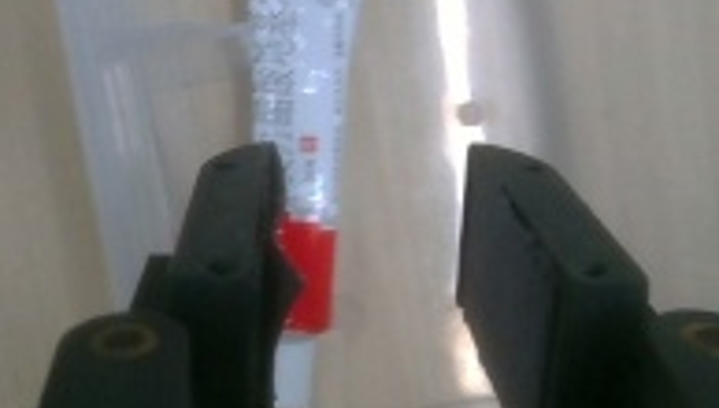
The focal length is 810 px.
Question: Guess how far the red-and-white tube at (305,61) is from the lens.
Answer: 7.1 inches

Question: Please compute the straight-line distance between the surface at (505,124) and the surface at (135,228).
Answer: 3.8 inches

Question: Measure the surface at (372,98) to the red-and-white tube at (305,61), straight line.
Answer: 1.0 inches

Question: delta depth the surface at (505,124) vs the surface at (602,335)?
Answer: 5.2 inches

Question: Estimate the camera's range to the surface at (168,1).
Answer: 7.5 inches

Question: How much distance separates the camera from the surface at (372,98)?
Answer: 7.9 inches

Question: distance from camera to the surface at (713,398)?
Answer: 2.6 inches

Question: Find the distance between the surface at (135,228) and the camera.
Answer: 7.7 inches

